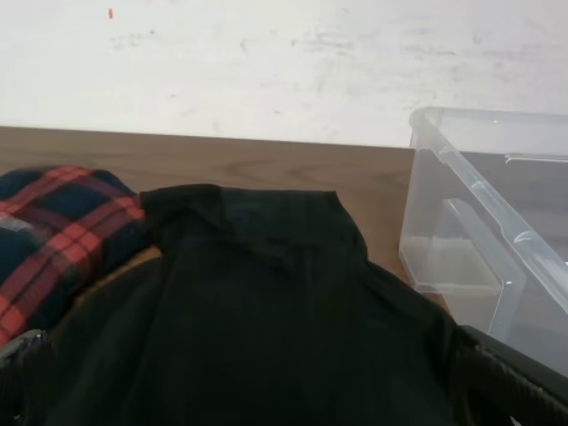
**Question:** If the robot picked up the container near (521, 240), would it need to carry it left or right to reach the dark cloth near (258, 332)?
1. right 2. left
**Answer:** 2

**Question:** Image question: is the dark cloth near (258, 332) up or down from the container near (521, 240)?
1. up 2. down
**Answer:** 2

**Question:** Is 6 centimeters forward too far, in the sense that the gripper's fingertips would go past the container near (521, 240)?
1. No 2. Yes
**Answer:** 1

